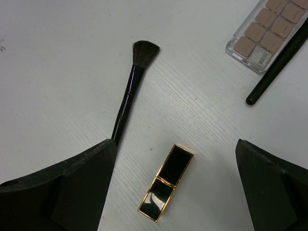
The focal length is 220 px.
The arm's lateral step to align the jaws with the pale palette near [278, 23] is 11 cm to the right.
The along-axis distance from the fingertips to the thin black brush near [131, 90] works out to 10 cm.
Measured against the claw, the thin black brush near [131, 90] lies left.
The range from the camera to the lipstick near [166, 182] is 21 cm.
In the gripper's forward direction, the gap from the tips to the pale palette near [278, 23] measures 15 cm.
